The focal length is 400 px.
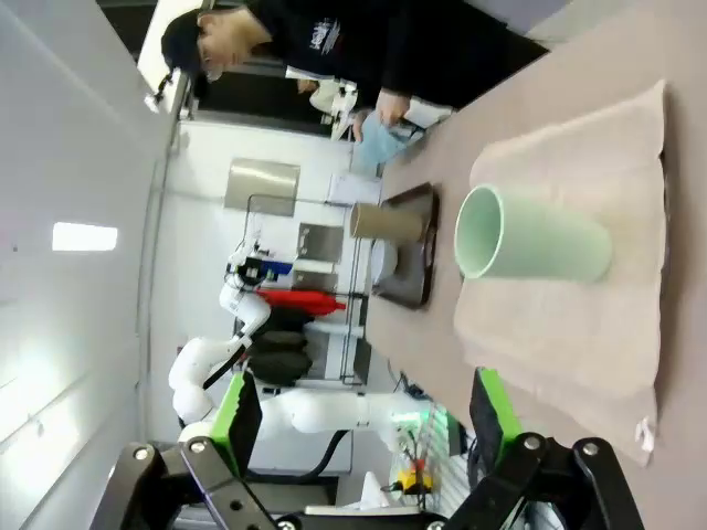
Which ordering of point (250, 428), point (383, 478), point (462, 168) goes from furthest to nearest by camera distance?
point (383, 478), point (462, 168), point (250, 428)

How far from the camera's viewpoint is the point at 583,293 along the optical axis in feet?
1.329

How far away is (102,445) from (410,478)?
3.019 meters

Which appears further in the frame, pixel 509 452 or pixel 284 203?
pixel 284 203

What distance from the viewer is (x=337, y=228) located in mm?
4355

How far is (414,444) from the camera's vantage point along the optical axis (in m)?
1.068

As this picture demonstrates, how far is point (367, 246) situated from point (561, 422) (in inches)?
162.25

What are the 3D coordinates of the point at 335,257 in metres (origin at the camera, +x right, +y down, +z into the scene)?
(-0.257, -0.178, 4.367)

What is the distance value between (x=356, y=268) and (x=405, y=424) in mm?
3388

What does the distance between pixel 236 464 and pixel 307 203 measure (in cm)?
428.4

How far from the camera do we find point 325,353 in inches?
173.24

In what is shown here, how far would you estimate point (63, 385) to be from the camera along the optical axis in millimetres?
2097

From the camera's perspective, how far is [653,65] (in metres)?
0.301

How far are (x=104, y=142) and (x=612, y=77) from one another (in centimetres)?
321.8

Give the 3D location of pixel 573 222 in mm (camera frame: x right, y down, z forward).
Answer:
(201, -48, 337)

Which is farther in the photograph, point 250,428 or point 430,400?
point 430,400

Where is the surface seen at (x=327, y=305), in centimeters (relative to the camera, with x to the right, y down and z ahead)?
(-33.2, 33.1, 423.7)

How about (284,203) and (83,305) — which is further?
(284,203)

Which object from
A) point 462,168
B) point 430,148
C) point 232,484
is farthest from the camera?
point 430,148

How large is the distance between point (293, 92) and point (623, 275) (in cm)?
472.5

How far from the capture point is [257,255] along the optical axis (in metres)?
1.208

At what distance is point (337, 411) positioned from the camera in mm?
1064

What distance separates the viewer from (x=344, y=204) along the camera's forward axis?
435.0cm
